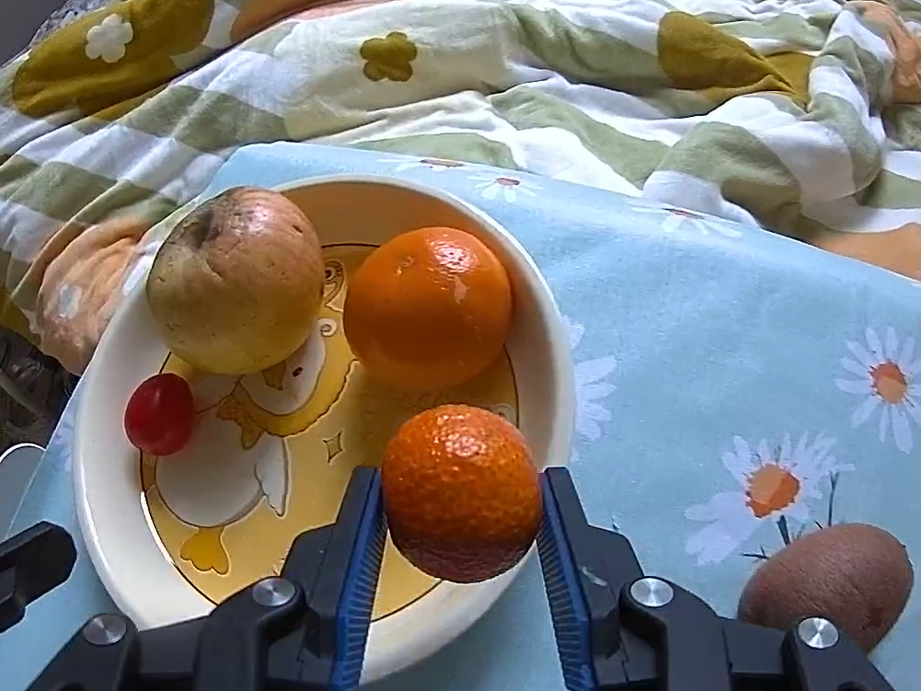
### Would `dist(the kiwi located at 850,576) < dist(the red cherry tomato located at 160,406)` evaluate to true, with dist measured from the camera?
yes

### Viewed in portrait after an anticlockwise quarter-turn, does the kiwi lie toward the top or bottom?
top

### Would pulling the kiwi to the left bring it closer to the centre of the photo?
yes

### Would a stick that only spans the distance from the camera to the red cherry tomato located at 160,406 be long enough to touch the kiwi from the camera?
yes

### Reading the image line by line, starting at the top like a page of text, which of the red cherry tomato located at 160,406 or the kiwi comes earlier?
the red cherry tomato

